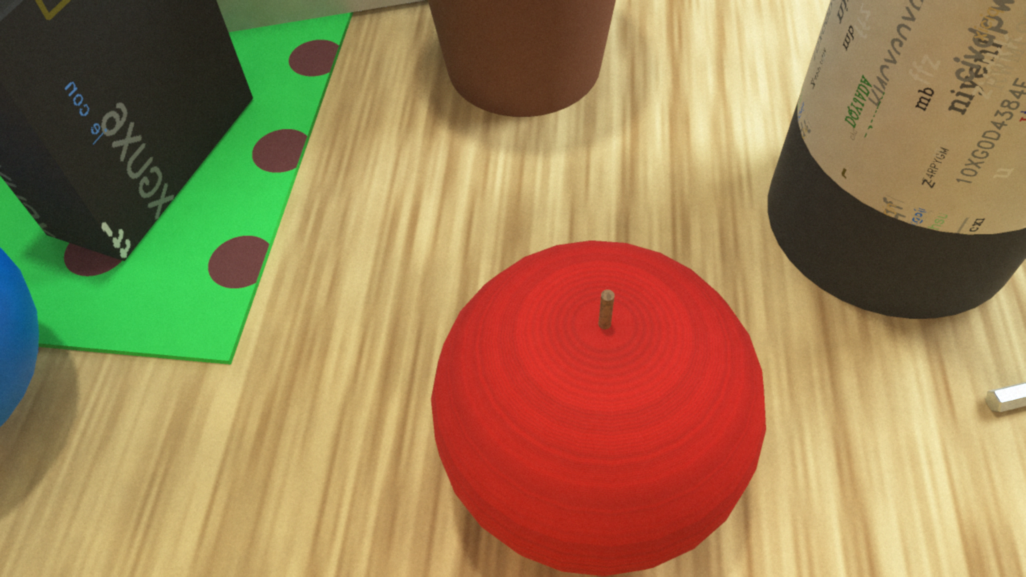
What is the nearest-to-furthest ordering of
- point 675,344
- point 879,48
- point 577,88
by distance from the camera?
point 675,344 → point 879,48 → point 577,88

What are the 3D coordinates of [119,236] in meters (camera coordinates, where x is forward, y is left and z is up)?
(0.259, 0.119, 0.016)

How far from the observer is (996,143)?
189 millimetres

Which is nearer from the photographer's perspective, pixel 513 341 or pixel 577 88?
pixel 513 341

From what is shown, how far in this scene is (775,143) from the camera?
28.8 centimetres

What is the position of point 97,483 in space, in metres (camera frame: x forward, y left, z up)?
(0.226, 0.110, -0.052)

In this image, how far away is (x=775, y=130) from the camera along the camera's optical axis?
29.1cm

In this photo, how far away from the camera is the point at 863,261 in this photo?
0.772 feet

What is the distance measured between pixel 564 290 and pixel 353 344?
95mm

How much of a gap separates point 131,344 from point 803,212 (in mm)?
198

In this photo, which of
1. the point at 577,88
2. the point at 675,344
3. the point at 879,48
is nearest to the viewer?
the point at 675,344

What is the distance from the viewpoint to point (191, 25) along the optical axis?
0.262 m

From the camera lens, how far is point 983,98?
7.14 inches

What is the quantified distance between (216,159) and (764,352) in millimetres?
188

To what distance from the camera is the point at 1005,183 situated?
0.198 metres

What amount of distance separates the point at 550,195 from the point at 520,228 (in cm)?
1.7

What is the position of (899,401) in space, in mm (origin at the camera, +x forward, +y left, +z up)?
(233, -106, -31)

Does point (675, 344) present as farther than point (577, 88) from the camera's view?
No

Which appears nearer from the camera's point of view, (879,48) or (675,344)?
(675,344)

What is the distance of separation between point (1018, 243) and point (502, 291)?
14.0cm

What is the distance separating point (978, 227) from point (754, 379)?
0.081m

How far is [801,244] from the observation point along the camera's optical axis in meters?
0.251

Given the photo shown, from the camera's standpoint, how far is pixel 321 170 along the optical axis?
0.943 feet
